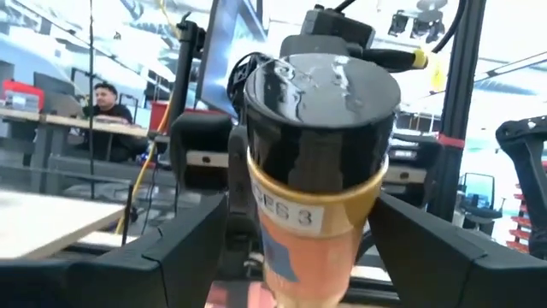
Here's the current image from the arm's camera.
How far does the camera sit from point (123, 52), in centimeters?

456 centimeters.

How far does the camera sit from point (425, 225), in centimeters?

7 centimeters.

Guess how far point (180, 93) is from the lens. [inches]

37 inches.

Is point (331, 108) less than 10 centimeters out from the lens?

Yes.

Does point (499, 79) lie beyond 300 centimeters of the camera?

Yes.

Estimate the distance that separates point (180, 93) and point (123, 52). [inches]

178 inches.

